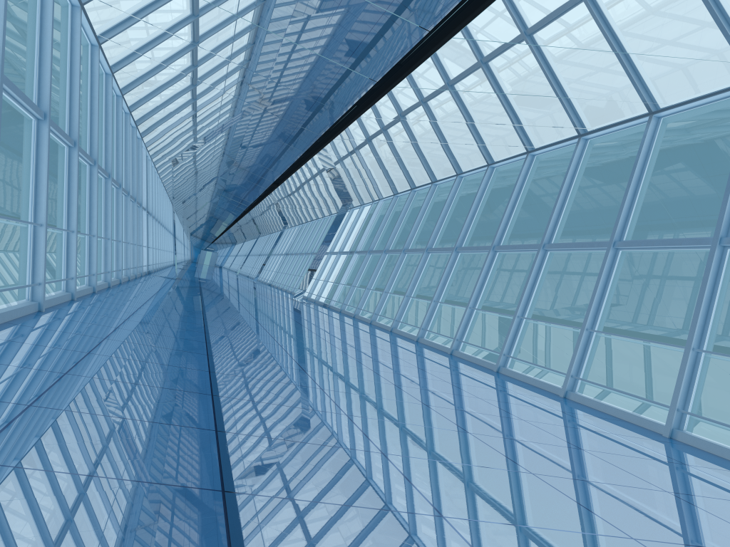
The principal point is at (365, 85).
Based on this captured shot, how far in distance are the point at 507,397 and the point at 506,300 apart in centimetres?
2872

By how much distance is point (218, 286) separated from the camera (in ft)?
76.3

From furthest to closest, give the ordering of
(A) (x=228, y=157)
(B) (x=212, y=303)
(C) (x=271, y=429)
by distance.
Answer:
(A) (x=228, y=157)
(B) (x=212, y=303)
(C) (x=271, y=429)

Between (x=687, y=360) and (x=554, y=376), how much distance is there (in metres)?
32.7

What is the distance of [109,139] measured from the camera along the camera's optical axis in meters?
13.4

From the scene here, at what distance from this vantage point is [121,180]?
49.3ft

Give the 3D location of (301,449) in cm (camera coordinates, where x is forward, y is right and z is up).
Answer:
(340, -36, -205)

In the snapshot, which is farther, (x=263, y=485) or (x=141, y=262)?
(x=141, y=262)

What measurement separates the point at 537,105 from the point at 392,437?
614cm

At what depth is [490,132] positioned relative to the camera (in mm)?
11378

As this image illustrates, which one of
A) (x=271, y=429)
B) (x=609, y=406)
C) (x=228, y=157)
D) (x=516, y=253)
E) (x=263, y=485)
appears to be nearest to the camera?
(x=263, y=485)

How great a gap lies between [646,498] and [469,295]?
30490mm

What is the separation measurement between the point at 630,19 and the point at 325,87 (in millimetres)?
4597

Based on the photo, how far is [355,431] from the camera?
4061mm

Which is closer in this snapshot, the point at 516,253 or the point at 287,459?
the point at 287,459

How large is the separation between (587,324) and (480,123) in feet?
11.7

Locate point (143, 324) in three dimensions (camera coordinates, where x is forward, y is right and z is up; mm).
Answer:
(7597, -2786, -3009)

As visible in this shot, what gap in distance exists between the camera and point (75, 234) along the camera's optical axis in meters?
9.07

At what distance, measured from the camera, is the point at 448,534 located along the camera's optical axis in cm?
256

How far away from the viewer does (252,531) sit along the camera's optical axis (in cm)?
222

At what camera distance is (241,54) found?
364 inches

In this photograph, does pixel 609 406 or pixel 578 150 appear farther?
pixel 578 150

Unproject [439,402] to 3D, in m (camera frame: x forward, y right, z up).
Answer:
(5.91, 0.73, -3.11)
